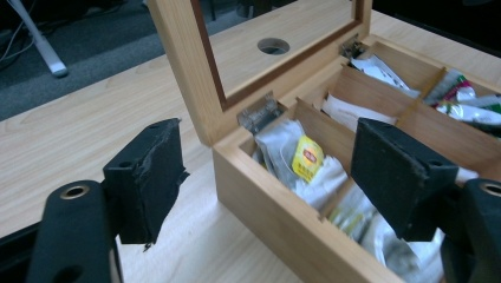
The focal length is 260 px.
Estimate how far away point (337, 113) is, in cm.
23.8
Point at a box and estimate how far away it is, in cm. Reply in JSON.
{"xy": [291, 78], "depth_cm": 20.9}
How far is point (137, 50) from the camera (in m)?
1.520
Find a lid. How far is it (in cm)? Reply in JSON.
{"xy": [246, 64], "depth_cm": 36.0}
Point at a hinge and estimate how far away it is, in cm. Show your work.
Location: (265, 111)
Edge pixels: (253, 105), (266, 124)
Apparent size = √((266 - 253)² + (124 - 105)²) = 23 px
True size ≈ 1.7 cm
Distance from the camera = focal length · true size / apparent size = 260 · 1.7 / 23 = 19.2 cm
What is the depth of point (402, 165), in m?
0.062
